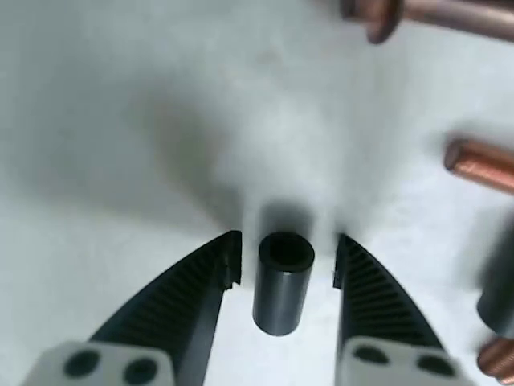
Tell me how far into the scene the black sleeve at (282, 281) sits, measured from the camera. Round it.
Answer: 0.12 m
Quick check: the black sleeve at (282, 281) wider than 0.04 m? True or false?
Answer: false
